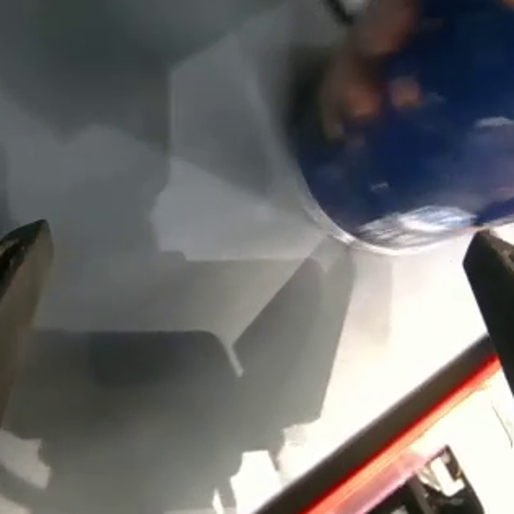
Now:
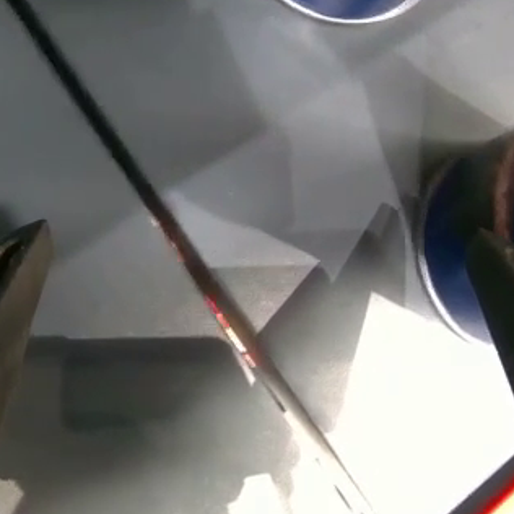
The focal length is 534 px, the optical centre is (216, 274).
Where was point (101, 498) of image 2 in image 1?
[264, 244]
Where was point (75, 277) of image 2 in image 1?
[240, 64]
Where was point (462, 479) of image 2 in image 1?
out of view
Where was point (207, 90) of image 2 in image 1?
out of view
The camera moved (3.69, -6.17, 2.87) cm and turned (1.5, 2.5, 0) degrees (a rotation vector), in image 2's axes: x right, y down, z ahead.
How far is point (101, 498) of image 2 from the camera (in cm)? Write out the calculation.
Same point in image 1: (264, 244)
Lens distortion: small
With the camera's turn undone = (264, 244) rotated by (-1.5, -2.5, 0) degrees = (241, 258)
Shift in y = 258 - 498 = -240 px
Pixels from centre = 258 - 274 = -16 px
Depth = (focal length × move down - pixels from centre × move ahead) / shift = (534 × (-6.17) - (-16) × 2.87) / (-240) = (-3294.78 - (-45.92)) / (-240) = -3248.86 / (-240) = 13.5 cm
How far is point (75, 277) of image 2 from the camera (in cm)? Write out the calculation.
Same point in image 1: (240, 64)
Lens distortion: small
With the camera's turn undone = (240, 64) rotated by (-1.5, -2.5, 0) degrees = (217, 80)
Shift in y = 80 - 277 = -197 px
Pixels from centre = 80 - 274 = -194 px
Depth = (focal length × move down - pixels from centre × move ahead) / shift = (534 × (-6.17) - (-194) × 2.87) / (-197) = (-3294.78 - (-556.78)) / (-197) = -2738 / (-197) = 13.9 cm
